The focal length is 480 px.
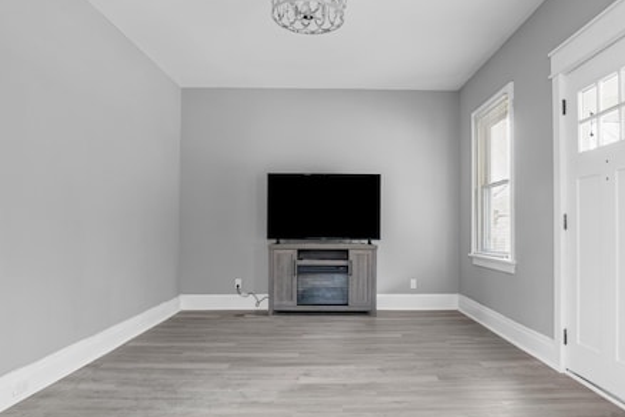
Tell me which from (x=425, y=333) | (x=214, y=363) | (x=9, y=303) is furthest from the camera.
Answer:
(x=425, y=333)

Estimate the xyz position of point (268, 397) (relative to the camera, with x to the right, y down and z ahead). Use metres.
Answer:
(-0.23, 1.04, 2.62)

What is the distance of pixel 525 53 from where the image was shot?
360cm

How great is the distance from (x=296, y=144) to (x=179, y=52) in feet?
5.32

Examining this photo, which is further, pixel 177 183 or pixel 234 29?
pixel 177 183

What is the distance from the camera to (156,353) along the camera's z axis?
360 cm

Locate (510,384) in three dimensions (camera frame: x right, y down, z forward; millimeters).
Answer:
(1184, 1054, 2758)

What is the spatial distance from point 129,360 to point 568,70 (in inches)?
139

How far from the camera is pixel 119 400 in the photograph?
8.63ft

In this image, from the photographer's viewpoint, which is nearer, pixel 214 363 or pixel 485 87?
pixel 214 363

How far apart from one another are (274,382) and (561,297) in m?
1.90

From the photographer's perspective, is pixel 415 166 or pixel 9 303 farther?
pixel 415 166

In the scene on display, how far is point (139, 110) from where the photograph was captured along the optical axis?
4346 millimetres

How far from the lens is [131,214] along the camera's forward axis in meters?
4.15

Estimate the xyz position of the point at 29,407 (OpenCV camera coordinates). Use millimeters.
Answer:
(-1452, 1027, 2535)

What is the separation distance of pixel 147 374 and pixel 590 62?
3.32 metres

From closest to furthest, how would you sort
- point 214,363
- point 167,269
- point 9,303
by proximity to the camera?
point 9,303 → point 214,363 → point 167,269

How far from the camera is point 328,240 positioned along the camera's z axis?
208 inches

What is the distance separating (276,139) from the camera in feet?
18.0

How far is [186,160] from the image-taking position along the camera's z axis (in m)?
5.50

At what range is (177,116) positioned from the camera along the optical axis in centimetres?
544

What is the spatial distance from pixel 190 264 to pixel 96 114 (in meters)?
2.31

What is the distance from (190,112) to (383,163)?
227 centimetres
